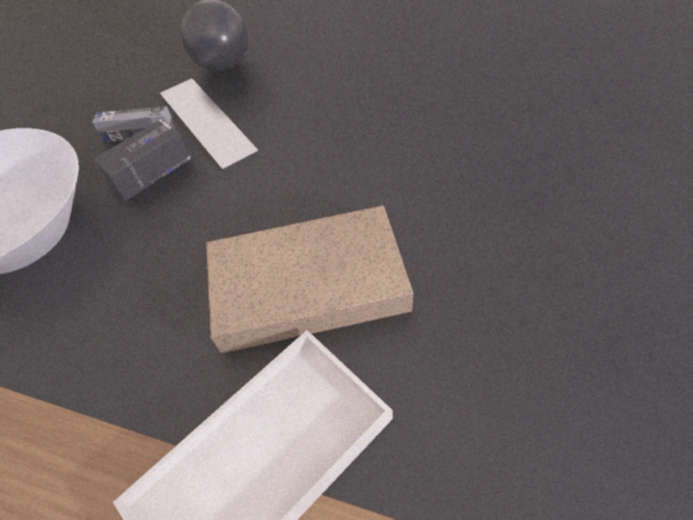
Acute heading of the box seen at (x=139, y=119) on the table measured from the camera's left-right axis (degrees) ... 2°
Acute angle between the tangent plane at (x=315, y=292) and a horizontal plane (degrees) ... 0°
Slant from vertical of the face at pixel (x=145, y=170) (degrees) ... 0°
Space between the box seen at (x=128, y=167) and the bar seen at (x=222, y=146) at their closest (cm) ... 1.4 cm
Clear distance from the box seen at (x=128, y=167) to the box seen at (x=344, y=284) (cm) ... 9.6 cm
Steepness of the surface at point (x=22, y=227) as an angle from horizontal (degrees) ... 0°
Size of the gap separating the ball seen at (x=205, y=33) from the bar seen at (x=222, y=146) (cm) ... 1.3 cm
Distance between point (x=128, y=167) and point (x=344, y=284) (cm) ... 18.6 cm
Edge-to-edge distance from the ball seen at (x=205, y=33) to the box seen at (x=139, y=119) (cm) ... 6.0 cm
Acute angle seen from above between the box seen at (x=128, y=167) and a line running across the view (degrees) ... 45°
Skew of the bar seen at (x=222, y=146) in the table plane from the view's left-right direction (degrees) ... 54°
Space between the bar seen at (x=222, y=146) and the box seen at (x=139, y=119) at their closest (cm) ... 0.7 cm
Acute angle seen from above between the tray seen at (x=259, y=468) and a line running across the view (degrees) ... 44°
